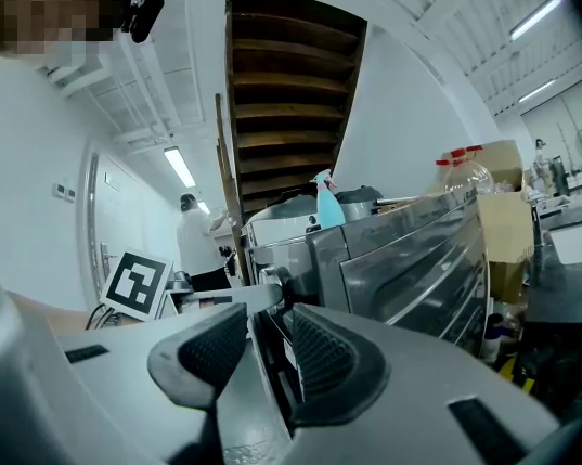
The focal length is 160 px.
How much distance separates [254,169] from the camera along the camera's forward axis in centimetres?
161.0

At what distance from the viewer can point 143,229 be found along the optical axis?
1.63m

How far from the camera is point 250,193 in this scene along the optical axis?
1.83m

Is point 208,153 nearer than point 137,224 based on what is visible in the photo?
No

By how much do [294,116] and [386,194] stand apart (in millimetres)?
1148

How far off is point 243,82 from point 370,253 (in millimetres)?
1493

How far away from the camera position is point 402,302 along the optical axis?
15.9 centimetres

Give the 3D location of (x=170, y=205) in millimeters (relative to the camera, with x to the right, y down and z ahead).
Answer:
(-2432, -539, 2775)

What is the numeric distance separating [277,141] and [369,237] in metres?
1.62

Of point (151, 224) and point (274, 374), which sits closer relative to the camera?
point (274, 374)

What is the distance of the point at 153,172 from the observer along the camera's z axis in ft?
6.91

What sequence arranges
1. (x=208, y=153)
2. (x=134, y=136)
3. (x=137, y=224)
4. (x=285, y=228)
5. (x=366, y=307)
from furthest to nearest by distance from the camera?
(x=208, y=153) > (x=137, y=224) > (x=134, y=136) > (x=285, y=228) > (x=366, y=307)

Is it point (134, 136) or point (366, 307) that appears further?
point (134, 136)

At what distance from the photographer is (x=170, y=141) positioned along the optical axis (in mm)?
1530

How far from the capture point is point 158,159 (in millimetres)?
1964

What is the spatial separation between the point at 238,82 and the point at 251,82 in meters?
0.11

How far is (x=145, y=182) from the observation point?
72.01 inches

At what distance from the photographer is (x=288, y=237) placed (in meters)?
0.92

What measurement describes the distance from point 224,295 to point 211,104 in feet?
6.38

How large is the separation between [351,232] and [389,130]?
1.63m

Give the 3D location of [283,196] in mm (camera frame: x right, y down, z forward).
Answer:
(-46, -228, 1025)

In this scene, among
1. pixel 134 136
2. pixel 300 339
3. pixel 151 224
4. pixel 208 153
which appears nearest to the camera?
pixel 300 339

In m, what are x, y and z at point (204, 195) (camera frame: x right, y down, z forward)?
(-2.159, -0.920, 3.682)
